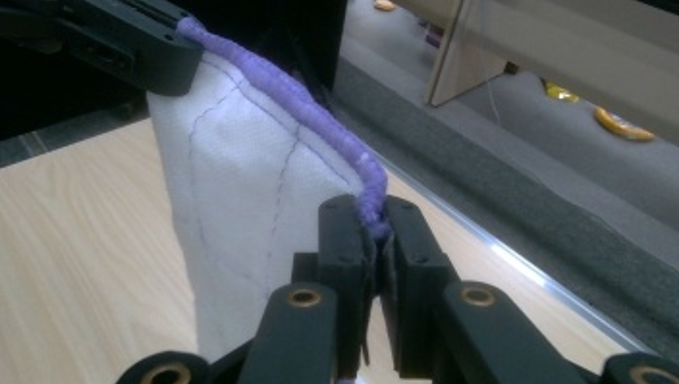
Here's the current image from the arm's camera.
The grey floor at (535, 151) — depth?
In this image, the depth of the grey floor at (535, 151) is roughly 1.70 meters.
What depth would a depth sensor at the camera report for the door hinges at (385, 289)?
I don't see any door hinges in this image.
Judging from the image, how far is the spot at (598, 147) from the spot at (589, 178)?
From the spot at (598, 147) to the spot at (589, 178) it is 0.24 meters.
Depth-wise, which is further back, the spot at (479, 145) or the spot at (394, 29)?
Between the spot at (479, 145) and the spot at (394, 29), the greater distance from the camera belongs to the spot at (394, 29).
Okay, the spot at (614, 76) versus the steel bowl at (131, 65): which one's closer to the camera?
I can't see the steel bowl here.
